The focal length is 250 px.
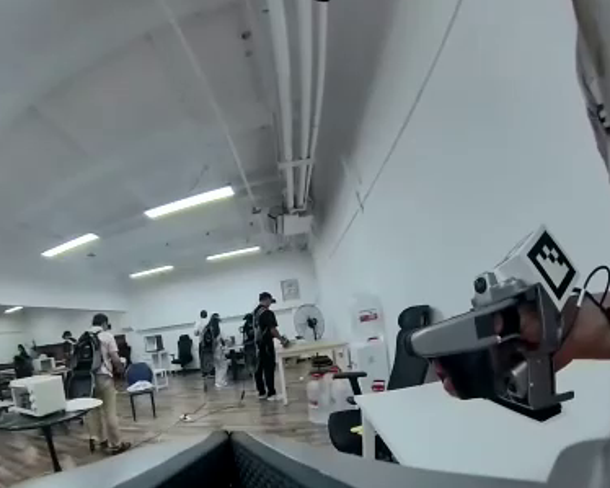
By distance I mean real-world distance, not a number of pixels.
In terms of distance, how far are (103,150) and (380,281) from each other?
364.4 centimetres

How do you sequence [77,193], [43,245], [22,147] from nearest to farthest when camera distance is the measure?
1. [22,147]
2. [77,193]
3. [43,245]

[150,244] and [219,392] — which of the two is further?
[150,244]

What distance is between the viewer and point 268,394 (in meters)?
3.347

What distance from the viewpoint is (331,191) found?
136.84 inches

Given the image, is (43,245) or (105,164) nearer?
(105,164)

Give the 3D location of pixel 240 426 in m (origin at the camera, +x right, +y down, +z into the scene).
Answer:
(-0.633, 2.072, 2.256)

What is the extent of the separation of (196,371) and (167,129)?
16.079 ft

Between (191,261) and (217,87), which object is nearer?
(217,87)

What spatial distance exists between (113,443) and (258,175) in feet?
13.873

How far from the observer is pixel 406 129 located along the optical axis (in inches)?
59.20

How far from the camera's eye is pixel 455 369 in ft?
0.716

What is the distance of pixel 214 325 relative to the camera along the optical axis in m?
4.391

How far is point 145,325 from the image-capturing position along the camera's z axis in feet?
14.257

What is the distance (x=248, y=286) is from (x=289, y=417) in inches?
123.12

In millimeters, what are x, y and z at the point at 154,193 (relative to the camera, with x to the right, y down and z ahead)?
(-2409, -961, 3673)

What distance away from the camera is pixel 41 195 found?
8.382 ft

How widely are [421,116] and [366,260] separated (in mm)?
1576

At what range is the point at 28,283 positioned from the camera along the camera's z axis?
2.932 metres

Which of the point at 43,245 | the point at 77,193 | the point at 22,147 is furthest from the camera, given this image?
the point at 43,245

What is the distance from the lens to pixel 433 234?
1446mm

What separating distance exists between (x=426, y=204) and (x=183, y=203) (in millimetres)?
2639

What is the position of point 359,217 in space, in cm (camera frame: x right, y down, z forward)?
(55.9, -27.1, 268.1)
